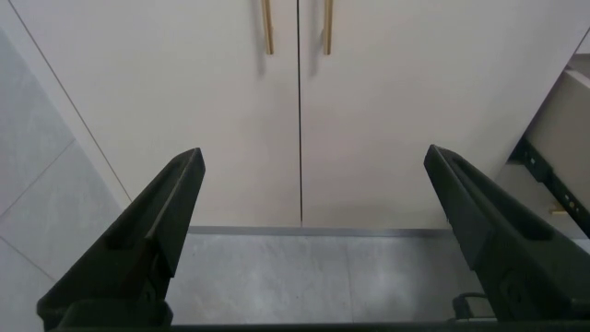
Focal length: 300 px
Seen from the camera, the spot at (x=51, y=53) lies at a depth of 46.0 cm.
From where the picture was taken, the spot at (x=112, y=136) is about 57.3 cm away.
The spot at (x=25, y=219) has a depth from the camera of 48.2 cm.
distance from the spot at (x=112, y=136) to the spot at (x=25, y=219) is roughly 19.5 cm
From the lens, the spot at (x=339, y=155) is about 58.6 cm away.
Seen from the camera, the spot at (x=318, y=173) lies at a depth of 62.4 cm.
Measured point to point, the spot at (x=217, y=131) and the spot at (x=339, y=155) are 23.9 cm apart.
